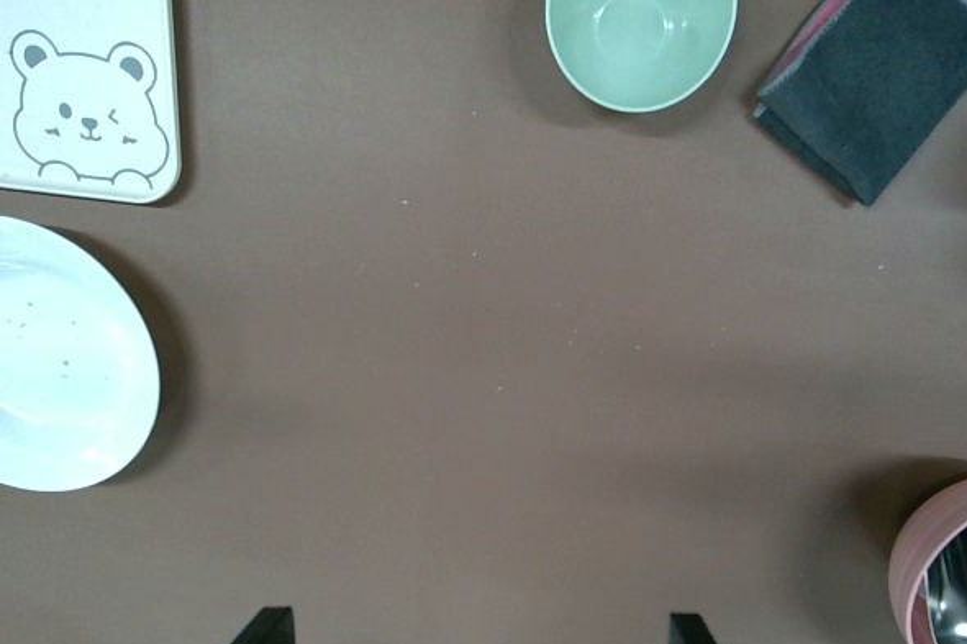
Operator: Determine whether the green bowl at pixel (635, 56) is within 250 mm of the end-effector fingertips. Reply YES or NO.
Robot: NO
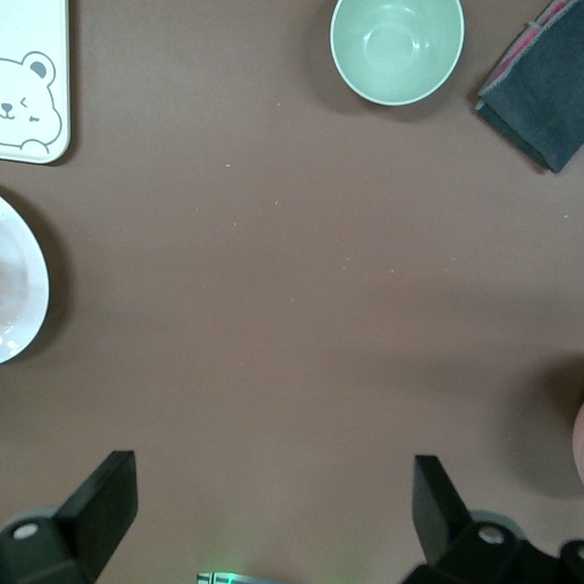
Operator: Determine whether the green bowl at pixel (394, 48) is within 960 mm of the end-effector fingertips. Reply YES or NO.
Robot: YES
